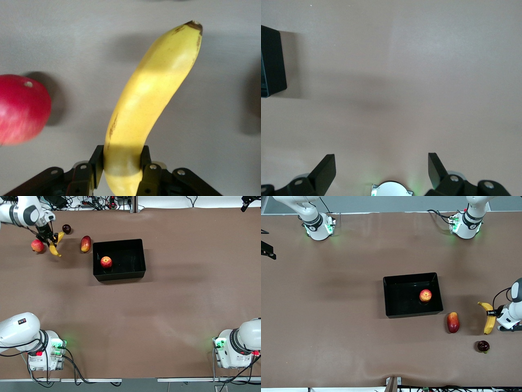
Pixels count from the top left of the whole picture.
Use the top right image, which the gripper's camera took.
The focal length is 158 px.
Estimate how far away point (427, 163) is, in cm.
66.8
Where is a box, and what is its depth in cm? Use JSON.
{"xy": [271, 61], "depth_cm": 54.2}
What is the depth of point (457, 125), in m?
0.611
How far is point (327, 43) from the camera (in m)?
0.577
